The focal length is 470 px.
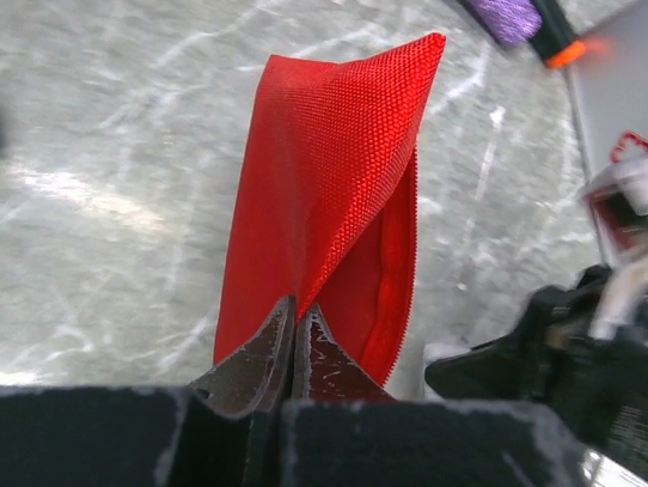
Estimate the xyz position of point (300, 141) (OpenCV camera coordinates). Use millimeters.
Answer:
(-7, -32, 150)

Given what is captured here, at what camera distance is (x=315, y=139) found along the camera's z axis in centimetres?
14.4

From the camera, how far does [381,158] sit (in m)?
0.125

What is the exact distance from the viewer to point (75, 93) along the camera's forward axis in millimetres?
298

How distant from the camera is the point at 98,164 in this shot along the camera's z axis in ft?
0.980

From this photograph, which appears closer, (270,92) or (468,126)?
(270,92)

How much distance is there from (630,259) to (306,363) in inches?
6.79

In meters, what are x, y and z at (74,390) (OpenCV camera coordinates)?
(-0.018, 0.011, 0.034)

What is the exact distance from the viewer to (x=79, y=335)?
0.284 meters

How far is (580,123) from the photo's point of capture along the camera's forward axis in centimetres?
46.6

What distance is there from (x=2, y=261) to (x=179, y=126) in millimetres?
138

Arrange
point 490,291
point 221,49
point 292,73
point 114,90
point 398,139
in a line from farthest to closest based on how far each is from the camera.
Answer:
point 490,291 > point 221,49 > point 114,90 > point 292,73 > point 398,139

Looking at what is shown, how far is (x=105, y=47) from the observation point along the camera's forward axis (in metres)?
0.308

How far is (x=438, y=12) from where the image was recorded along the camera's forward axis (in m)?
0.418

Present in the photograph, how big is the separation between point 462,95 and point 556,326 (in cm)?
27.2

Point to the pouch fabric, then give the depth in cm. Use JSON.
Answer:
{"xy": [334, 180], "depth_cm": 13.3}

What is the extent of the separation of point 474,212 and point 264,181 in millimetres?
275
